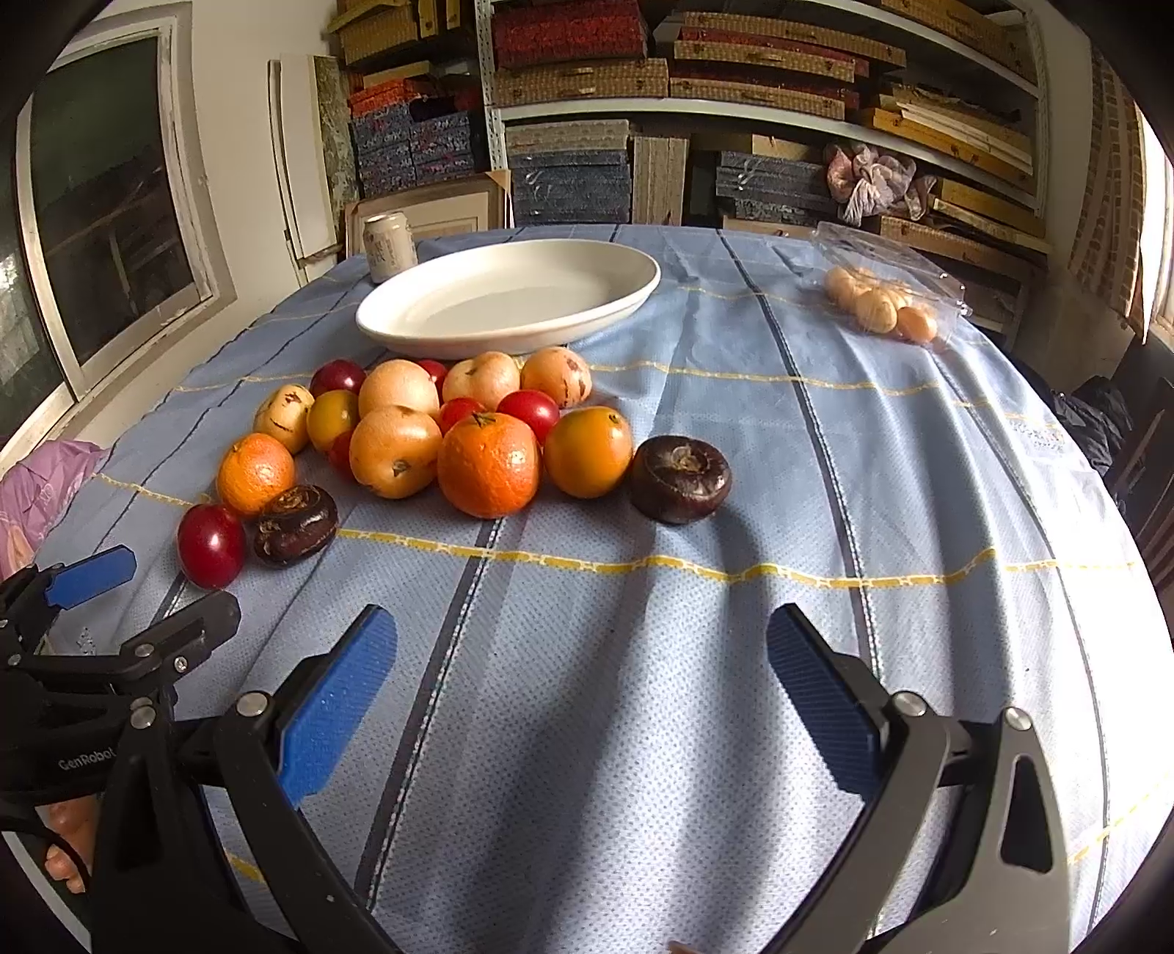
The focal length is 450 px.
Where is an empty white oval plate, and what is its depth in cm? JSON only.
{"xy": [505, 294], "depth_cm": 40.2}
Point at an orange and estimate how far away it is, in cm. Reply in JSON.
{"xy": [486, 463], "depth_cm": 17.5}
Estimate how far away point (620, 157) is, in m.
1.116
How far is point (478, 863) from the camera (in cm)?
9.3
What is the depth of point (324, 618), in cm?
15.7
